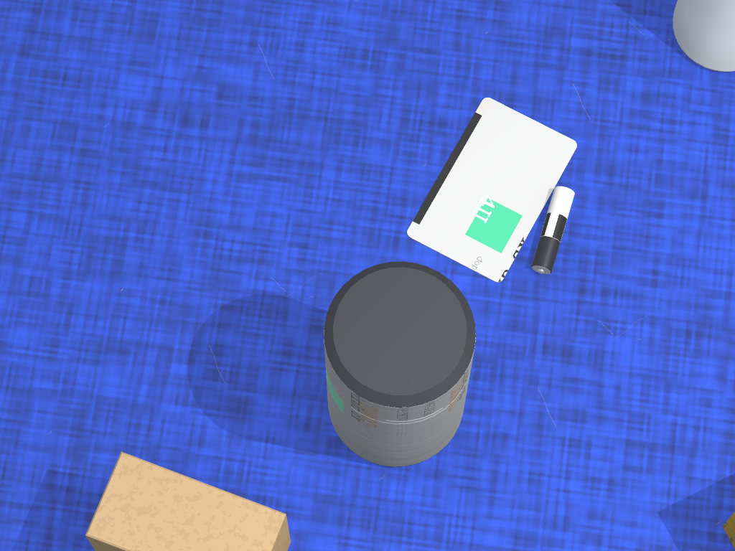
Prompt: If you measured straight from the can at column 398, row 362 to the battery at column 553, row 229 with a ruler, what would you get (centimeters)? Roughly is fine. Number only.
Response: 17

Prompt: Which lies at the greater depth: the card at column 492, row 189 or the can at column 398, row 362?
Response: card

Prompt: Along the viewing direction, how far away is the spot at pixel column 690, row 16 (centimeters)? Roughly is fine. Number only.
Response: 105

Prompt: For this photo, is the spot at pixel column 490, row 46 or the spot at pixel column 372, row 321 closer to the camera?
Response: spot at pixel column 372, row 321

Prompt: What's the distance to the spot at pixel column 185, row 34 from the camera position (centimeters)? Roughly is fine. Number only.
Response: 109

